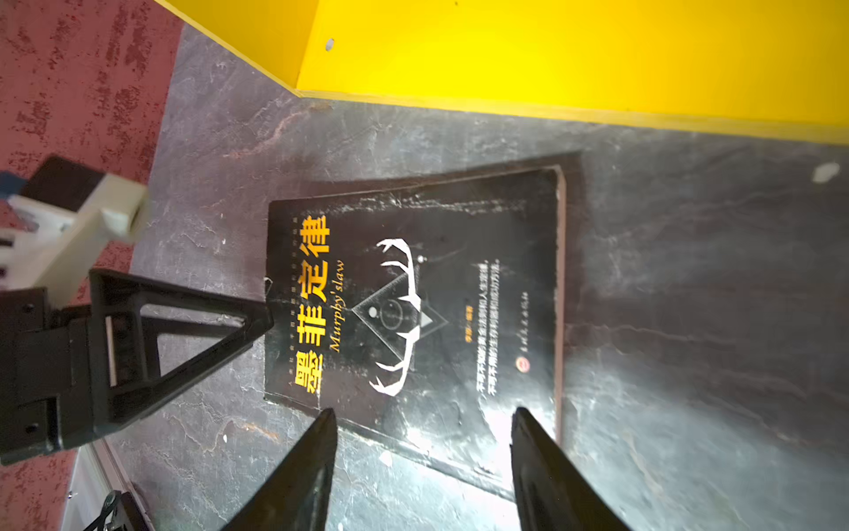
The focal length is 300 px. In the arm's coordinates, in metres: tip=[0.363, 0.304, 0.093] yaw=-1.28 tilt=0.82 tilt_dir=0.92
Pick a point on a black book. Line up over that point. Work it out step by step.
Black book: at (414, 297)
Spot straight below the gripper: (487, 389)
Error right in the picture ≈ -0.042 m
Error up in the picture ≈ 0.043 m
Picture right, in the arm's axes = (cos(yaw), sin(yaw)) = (cos(-1.28), sin(-1.28)) = (0.287, -0.958)
Picture up, in the arm's axes = (-sin(yaw), cos(yaw)) = (0.958, 0.287)
Move = error right × picture right + error up × picture up = -0.042 × (0.287, -0.958) + 0.043 × (0.958, 0.287) = (0.029, 0.053) m
Target = tip + move = (0.363, 0.304) + (0.029, 0.053) = (0.392, 0.357) m
Length of the move = √(0.029² + 0.053²) = 0.060 m
Lined up already (within 0.02 m)? 0.060 ≥ 0.02, so no
